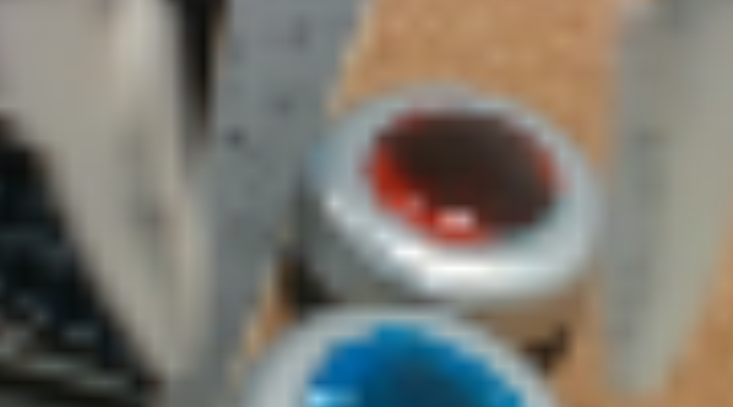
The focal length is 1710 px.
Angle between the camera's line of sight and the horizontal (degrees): 42
